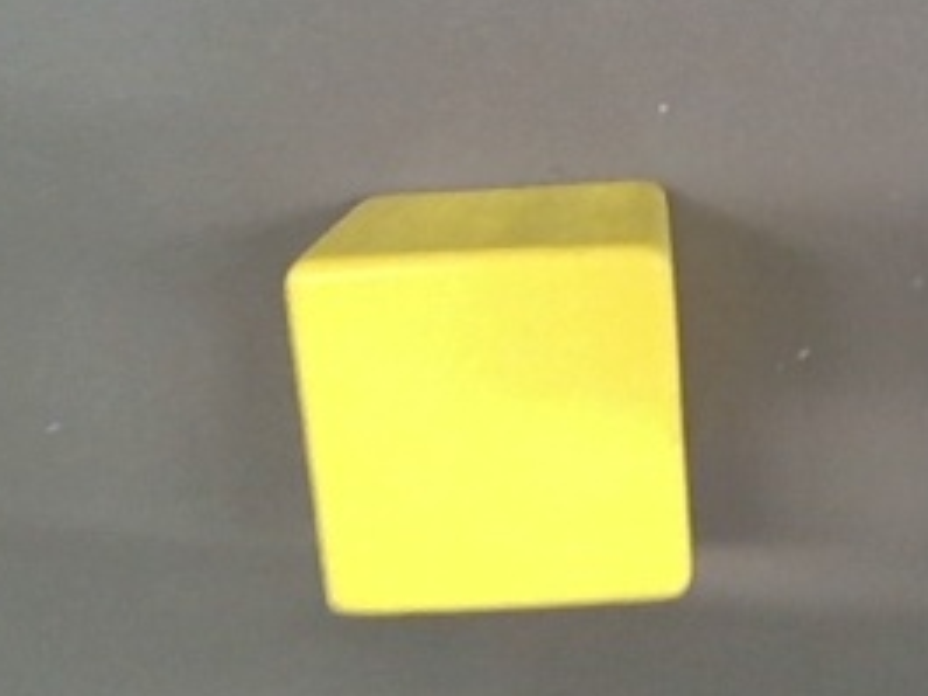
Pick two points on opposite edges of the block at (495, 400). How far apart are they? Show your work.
Actual size: about 4.9 cm
Edge pixels: (298, 412), (679, 389)
Size in the image = sqrt((679 - 298)^2 + (412 - 389)^2) = 382 px
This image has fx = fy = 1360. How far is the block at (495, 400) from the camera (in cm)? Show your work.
Distance = focal length * actual size / size in the image = 1360 * 4.9 / 382 = 17.4 cm
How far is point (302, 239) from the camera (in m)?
0.219
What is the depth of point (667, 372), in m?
0.173
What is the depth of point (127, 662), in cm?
23.8
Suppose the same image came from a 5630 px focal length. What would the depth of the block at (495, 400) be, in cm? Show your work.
Distance = focal length * actual size / size in the image = 5630 * 4.9 / 382 = 72.2 cm
